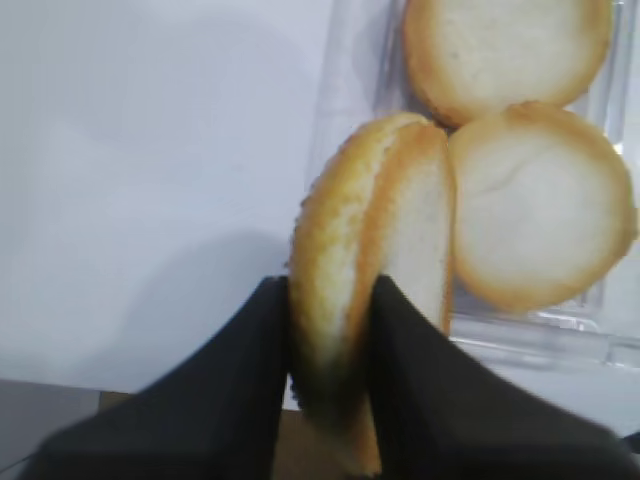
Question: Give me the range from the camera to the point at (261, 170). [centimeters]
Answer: 28.1 centimeters

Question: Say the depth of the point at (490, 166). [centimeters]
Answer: 22.1 centimeters

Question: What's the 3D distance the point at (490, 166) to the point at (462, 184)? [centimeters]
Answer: 1.5 centimeters

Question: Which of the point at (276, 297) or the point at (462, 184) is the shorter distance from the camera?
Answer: the point at (276, 297)

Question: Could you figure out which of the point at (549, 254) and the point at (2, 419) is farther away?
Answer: the point at (2, 419)

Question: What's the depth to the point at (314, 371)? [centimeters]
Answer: 10.2 centimeters

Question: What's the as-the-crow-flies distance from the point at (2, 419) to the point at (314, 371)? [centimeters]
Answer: 27.7 centimeters

